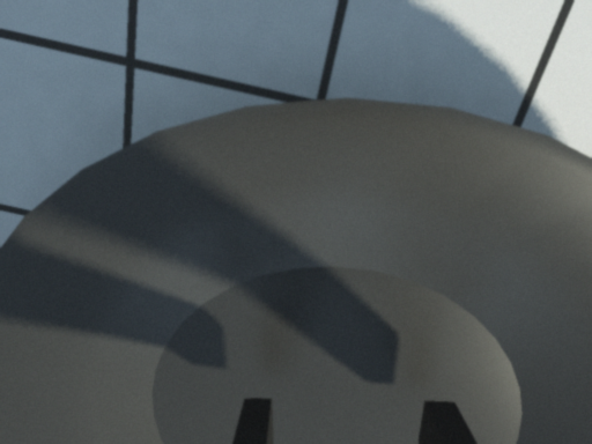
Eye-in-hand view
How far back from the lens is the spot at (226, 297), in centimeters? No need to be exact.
9 centimeters
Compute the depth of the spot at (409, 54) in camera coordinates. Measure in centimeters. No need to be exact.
7 centimeters
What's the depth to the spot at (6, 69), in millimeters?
81 millimeters
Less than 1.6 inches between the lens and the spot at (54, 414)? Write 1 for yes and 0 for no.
0
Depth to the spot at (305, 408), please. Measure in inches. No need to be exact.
4 inches
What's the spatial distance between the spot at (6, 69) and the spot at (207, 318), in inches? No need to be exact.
3 inches
